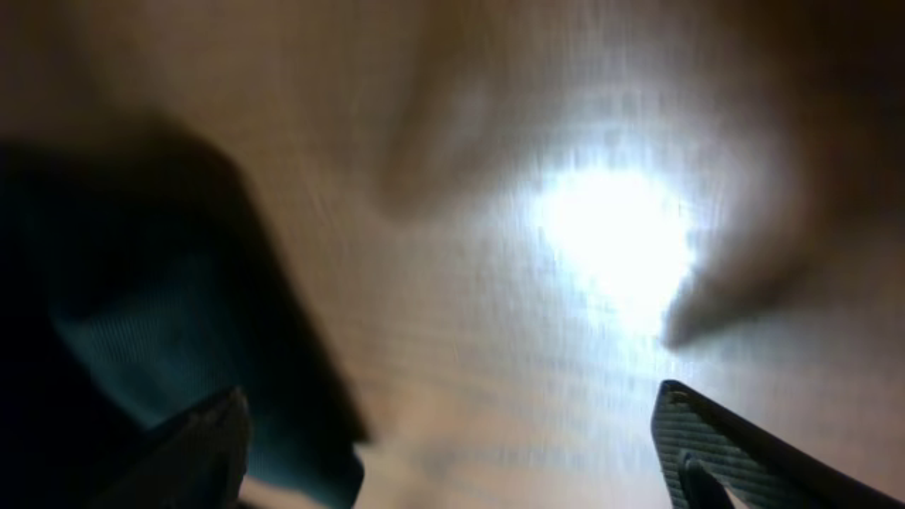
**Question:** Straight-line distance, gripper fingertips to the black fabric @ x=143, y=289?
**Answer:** around 0.115 m

